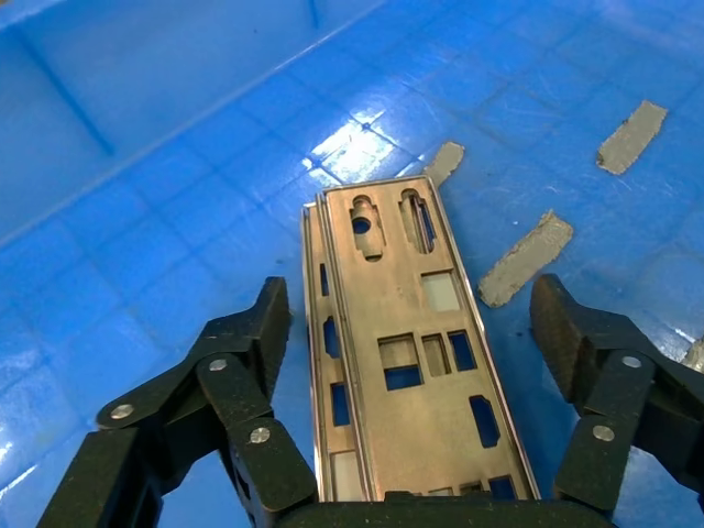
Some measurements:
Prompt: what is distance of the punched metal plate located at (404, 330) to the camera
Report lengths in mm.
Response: around 157 millimetres

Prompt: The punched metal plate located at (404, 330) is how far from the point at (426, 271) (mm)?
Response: around 24 millimetres

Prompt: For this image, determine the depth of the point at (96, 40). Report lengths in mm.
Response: around 187 millimetres

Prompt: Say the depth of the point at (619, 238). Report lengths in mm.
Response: around 170 millimetres

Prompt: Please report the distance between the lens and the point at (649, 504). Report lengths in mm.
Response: around 127 millimetres

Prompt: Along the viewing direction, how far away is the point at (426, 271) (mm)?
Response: around 167 millimetres

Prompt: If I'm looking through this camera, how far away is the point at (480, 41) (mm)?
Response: around 237 millimetres

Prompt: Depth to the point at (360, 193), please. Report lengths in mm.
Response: around 186 millimetres

